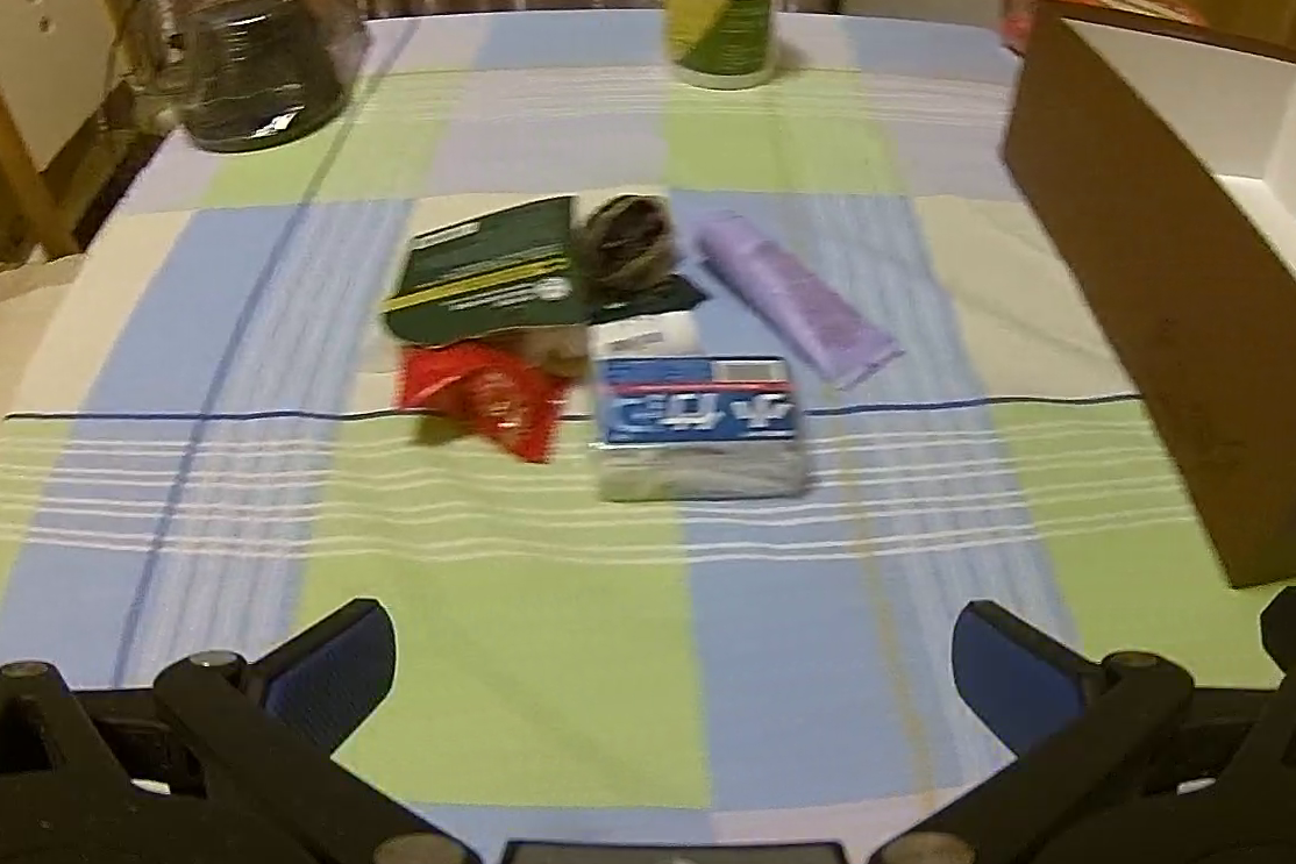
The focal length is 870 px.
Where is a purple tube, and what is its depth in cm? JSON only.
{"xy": [781, 287], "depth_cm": 40.7}
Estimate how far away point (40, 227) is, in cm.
90.3
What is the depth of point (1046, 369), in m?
0.40
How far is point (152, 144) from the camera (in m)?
0.94
